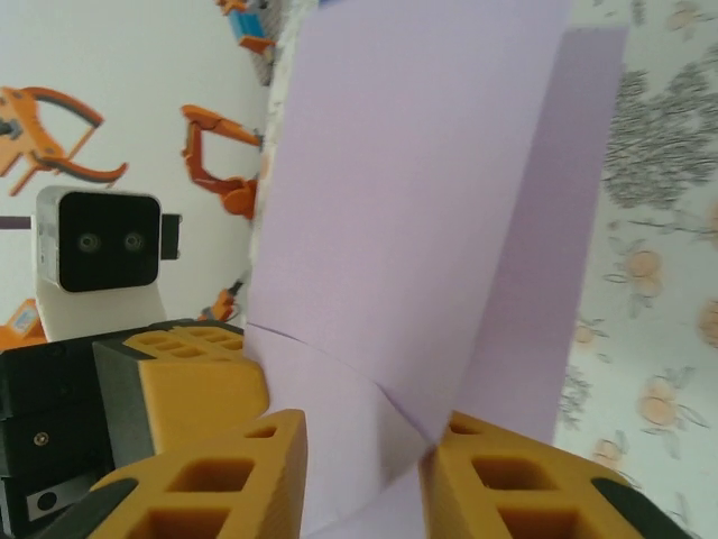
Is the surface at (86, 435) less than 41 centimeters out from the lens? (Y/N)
Y

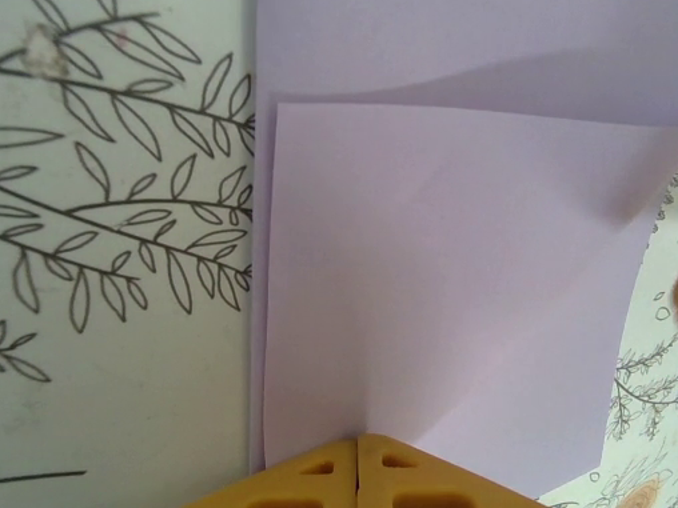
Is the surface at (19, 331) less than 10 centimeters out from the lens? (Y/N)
Y

